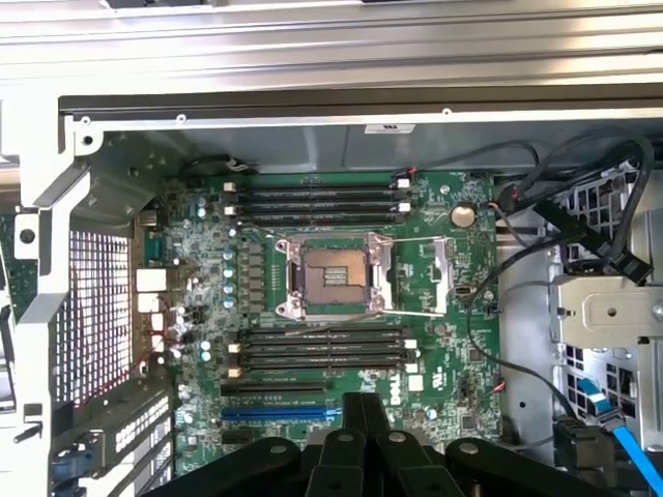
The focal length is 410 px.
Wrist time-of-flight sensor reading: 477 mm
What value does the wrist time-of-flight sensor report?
477 mm
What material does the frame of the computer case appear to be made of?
The frame appears to be made of metal.
What's the distance from my viewpoint to point column 423, row 274?
0.357 m
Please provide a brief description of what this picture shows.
The picture shows a green motherboard and several cables in a computer, with a black gripper at the bottom edge.
Please report the distance between the lens and the CPU socket at pixel column 334, row 275.
0.356 m
How much is the distance from the CPU socket at pixel column 334, row 275 to the green motherboard at pixel column 434, row 311?
0.093 m
what is distance of point column 515, row 123 to the camera
0.229 m
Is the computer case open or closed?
Open
